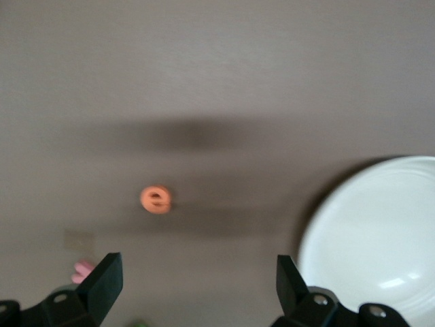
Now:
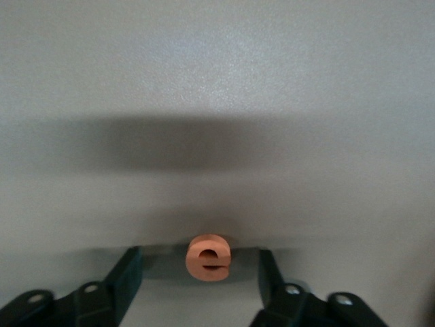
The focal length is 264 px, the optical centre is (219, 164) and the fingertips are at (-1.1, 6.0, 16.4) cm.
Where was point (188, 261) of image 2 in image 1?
[143, 201]
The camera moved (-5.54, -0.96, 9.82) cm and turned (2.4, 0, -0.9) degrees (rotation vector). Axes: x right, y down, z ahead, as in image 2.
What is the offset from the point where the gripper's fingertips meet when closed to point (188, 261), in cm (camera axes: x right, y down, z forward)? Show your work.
In image 1: (143, 201)
Lens distortion: small
With the camera's turn undone = (143, 201) rotated by (-2.4, 0, 0.9) degrees = (142, 211)
Disparity in y = 211 - 261 = -50 px
Pixels from centre = 211 - 164 = 47 px
Depth = (focal length × move down - pixels from centre × move ahead) / disparity = (264 × (-0.96) - 47 × 9.82) / (-50) = (-253.44 - 461.54) / (-50) = -714.98 / (-50) = 14.3 cm
Right of the camera = (x - centre x) × depth / focal length = (188 - 219) × 14.3 / 264 = -1.7 cm
Down from the camera = (y - centre y) × depth / focal length = (261 - 164) × 14.3 / 264 = 5.3 cm
Offset = (right, down, depth) - fingertips = (-1.7, 5.3, 14.3) - (-1.1, 6.0, 16.4) = (-0.6, -0.7, -2.1) cm
If I closed now, would that point be between the fingertips? yes
